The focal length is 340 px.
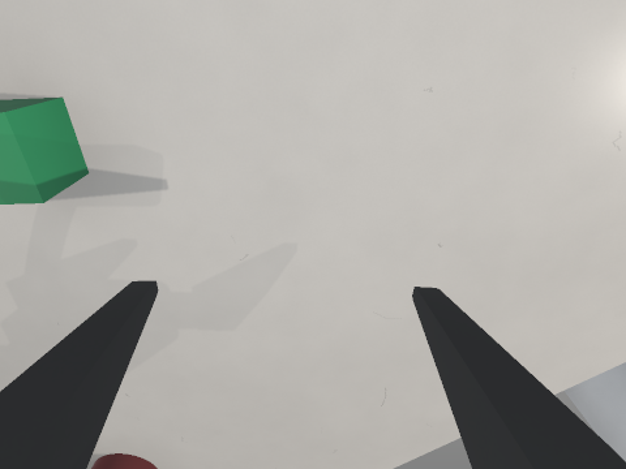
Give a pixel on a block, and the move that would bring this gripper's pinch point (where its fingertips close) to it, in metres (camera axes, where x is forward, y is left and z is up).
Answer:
(4, 150), offset (0.016, 0.103, 0.046)

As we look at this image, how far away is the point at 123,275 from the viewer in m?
0.19

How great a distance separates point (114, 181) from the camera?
0.16m

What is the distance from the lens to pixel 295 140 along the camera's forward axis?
155mm

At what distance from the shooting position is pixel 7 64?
0.13m

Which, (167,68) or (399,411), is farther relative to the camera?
(399,411)

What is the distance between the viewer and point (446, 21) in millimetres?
135

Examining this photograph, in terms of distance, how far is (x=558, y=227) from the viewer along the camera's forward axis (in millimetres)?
184

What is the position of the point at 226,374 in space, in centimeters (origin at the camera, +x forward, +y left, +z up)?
(23.1, 6.0, -9.6)

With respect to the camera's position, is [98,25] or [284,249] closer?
[98,25]

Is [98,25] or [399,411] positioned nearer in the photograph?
[98,25]

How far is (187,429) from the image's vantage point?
0.26 metres

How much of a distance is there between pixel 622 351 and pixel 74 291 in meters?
0.34

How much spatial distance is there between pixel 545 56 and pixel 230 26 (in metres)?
0.12

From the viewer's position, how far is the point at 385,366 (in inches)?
9.15

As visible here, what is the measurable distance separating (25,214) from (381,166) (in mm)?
180

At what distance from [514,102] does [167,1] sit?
0.477ft

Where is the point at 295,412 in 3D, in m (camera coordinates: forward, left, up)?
(0.254, 0.014, -0.132)
